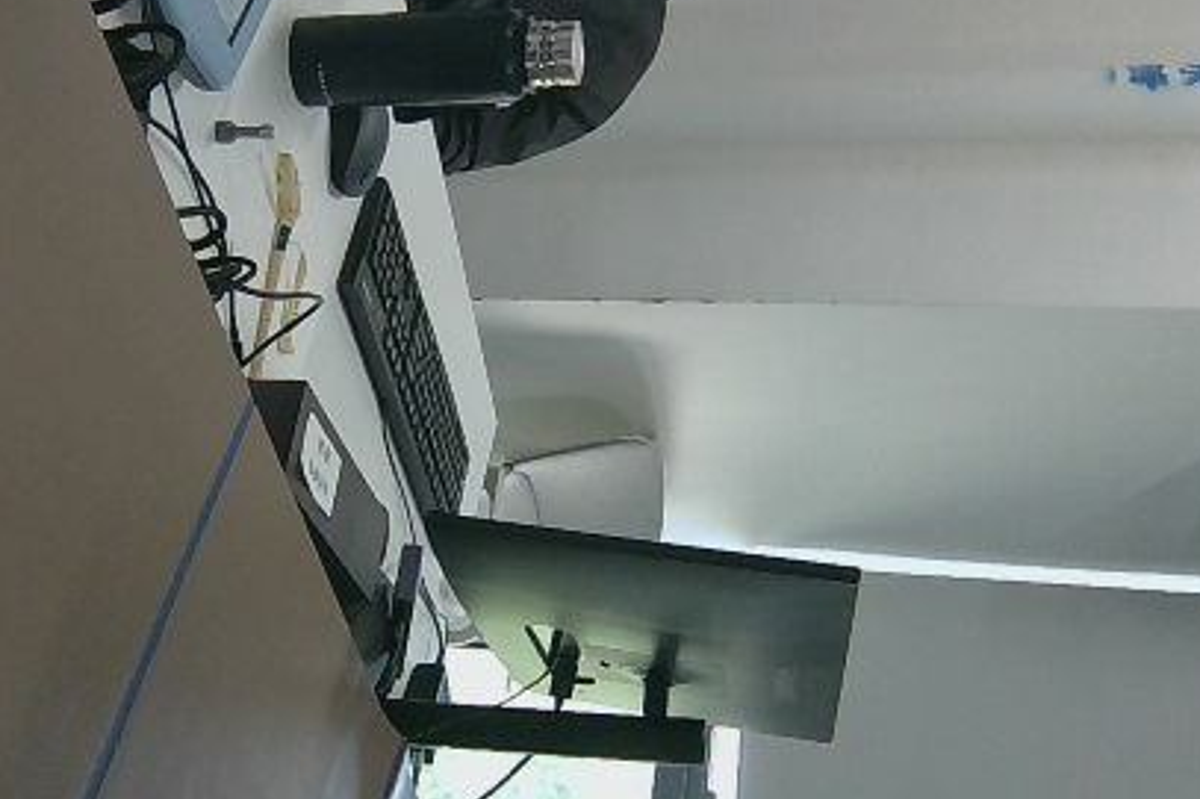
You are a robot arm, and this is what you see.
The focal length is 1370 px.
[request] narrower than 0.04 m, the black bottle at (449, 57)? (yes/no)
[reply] no
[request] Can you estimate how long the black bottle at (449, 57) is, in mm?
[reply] 229
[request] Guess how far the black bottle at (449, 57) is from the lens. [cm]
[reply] 104.9
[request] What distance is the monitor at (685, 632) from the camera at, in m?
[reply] 1.104
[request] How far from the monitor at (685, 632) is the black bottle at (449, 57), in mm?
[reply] 488
